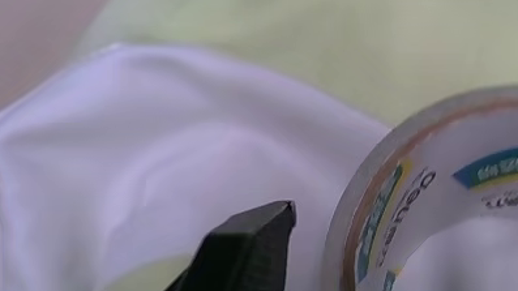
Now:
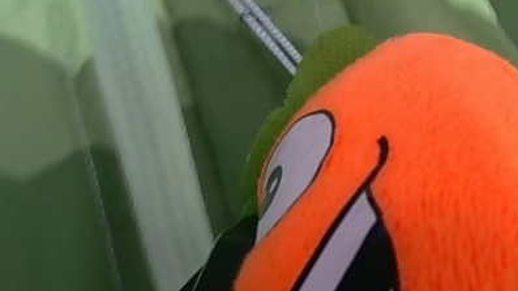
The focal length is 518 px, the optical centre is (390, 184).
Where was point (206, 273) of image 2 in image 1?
on the gripper
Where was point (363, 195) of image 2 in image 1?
out of view
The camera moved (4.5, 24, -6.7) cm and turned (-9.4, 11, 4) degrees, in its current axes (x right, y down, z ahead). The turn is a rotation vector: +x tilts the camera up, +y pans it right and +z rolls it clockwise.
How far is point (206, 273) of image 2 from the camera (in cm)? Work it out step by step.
Same point in image 1: it moves with the camera, so can't triangulate
Depth ~ 7.3 cm
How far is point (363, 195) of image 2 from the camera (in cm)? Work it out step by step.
Same point in image 1: out of view, so can't triangulate
Depth ~ 5.9 cm
